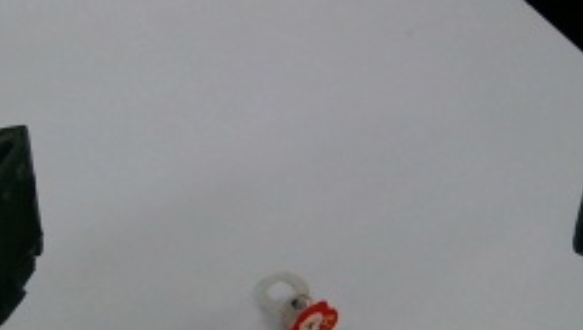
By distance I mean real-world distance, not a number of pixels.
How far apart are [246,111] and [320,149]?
0.045 metres

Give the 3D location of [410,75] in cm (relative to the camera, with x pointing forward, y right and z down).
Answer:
(35.4, 7.5, -5.7)

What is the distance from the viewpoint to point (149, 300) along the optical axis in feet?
0.740

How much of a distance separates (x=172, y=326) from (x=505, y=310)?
0.156 m

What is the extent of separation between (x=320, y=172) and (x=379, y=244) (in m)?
0.047

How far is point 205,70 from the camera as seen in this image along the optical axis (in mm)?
309

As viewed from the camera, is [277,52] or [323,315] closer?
[323,315]

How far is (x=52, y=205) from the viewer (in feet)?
0.778

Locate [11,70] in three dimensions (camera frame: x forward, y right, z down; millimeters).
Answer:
(272, -141, -48)

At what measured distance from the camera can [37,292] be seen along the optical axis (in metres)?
0.214

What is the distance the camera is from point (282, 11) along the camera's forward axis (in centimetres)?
35.8

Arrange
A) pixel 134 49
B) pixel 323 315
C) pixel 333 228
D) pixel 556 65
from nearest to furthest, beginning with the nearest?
pixel 323 315
pixel 333 228
pixel 134 49
pixel 556 65

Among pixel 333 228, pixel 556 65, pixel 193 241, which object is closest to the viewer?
pixel 193 241

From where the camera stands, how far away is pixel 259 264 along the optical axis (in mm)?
248

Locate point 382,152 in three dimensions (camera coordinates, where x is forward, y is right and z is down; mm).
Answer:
(309, 50, -7)

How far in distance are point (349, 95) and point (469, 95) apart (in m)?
0.086

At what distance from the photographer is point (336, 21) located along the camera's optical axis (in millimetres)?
367

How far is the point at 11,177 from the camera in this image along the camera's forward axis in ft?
0.266

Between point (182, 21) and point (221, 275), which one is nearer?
point (221, 275)

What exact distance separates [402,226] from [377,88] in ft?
0.315

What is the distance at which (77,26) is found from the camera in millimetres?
302

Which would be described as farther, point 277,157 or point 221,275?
point 277,157

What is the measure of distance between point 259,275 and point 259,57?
0.452ft
